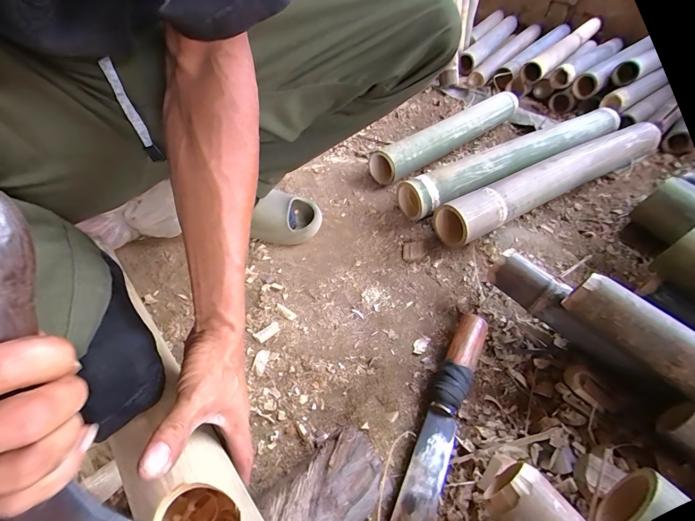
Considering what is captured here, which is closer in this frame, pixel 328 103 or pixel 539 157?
pixel 328 103

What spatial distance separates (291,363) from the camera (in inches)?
16.64

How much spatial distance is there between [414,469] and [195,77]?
41.1 cm

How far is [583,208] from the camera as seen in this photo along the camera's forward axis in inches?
26.83

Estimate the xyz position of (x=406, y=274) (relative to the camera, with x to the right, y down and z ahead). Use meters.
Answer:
(0.096, 0.022, 0.532)

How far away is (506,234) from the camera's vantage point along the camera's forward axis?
1.911ft

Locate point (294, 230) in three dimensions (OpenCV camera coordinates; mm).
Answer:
(-89, -50, 550)

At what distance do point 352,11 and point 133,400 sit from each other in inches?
16.95

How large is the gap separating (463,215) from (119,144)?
445 mm

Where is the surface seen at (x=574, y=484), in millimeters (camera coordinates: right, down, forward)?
(227, 224, 328)

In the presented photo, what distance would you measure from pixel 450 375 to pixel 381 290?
16.5cm

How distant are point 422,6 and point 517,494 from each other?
47.2 cm

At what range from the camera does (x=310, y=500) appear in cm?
28.6

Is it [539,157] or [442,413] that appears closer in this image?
[442,413]

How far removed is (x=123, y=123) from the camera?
29.3 cm

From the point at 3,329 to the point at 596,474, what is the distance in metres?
0.485

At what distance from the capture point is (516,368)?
44.0 centimetres

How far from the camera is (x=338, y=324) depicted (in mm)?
464

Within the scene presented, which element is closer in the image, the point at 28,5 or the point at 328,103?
the point at 28,5

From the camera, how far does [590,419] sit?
0.378 meters

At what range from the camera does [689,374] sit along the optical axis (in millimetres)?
321

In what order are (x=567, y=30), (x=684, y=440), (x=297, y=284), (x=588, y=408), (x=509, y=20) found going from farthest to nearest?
1. (x=509, y=20)
2. (x=567, y=30)
3. (x=297, y=284)
4. (x=588, y=408)
5. (x=684, y=440)

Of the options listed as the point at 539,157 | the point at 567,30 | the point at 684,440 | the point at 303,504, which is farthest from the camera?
the point at 567,30
